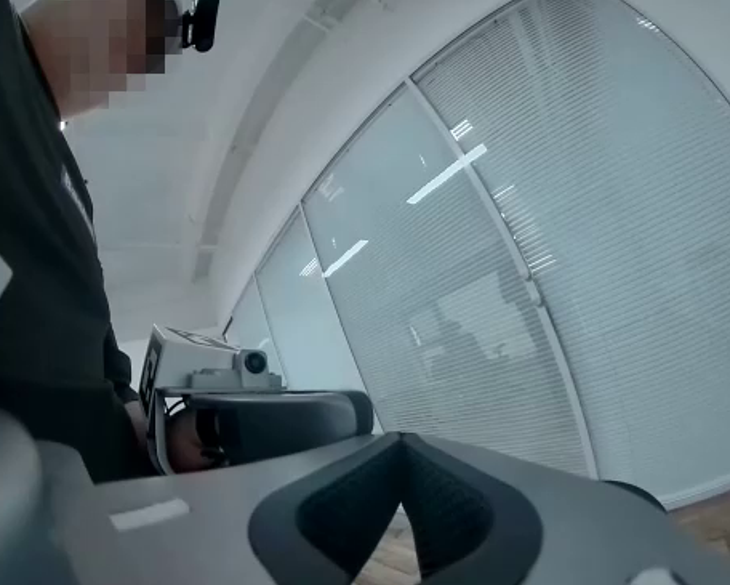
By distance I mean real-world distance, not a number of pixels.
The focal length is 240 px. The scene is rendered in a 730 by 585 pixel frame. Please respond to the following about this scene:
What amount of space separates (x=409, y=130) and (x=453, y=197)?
1.582 feet

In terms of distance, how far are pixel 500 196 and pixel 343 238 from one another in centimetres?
94.9

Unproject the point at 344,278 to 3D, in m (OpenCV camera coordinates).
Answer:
(-0.126, -0.091, 1.534)

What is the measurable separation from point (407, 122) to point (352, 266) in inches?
33.86

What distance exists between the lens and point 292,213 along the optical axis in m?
1.931

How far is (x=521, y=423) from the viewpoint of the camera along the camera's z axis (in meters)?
0.799

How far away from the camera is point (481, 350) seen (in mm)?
937

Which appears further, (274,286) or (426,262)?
(274,286)

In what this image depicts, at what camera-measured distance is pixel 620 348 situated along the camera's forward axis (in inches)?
21.49

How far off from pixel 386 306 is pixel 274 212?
146.6 cm

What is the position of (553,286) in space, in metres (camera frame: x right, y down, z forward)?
(0.684, -0.039, 0.725)

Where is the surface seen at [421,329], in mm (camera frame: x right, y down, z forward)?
(276, 180, 1150)

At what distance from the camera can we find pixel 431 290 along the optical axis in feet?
3.620

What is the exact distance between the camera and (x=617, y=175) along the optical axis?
535 mm

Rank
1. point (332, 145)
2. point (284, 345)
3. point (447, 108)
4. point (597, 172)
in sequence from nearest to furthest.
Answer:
1. point (597, 172)
2. point (447, 108)
3. point (332, 145)
4. point (284, 345)

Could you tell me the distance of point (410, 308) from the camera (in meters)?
1.192

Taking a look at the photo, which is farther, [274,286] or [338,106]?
[274,286]

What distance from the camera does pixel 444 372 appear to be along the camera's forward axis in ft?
3.509

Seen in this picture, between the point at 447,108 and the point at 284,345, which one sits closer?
the point at 447,108

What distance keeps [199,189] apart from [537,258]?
3209 mm

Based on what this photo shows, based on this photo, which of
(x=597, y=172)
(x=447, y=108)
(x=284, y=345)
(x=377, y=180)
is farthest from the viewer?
(x=284, y=345)

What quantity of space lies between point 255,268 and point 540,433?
268.8 centimetres

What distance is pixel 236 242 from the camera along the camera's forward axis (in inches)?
111.33
